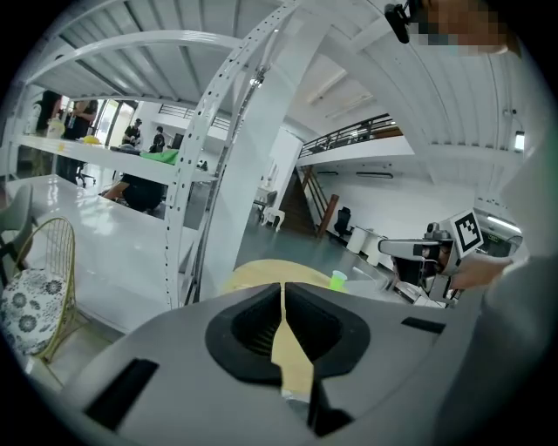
How far away from the viewer does the cup at pixel (338, 280) sit? (Unit: m) Answer: 0.58
How far away from the viewer does the point at (377, 179) sit? (Unit: m) Answer: 3.54
How far away from the viewer does the point at (276, 214) sit? (Unit: m) Answer: 2.94
How far away from the viewer does the point at (276, 271) sit? (Unit: m) Answer: 0.61
How far away from the viewer does the point at (276, 199) sit? (Unit: m) Answer: 3.13
How far away from the viewer does the point at (397, 188) sit? (Unit: m) Answer: 2.97
what's the real distance the cup at pixel (338, 280) to the point at (292, 214)
(Unit: m) Answer: 3.42
Depth of the point at (292, 214) from the viewer? (Unit: m) Answer: 3.96
